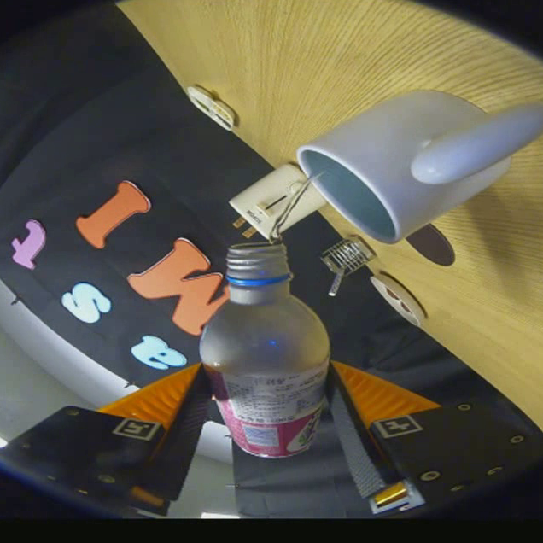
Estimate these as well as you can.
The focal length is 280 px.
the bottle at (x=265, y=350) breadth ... 58 millimeters
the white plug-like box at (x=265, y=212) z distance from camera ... 416 millimeters
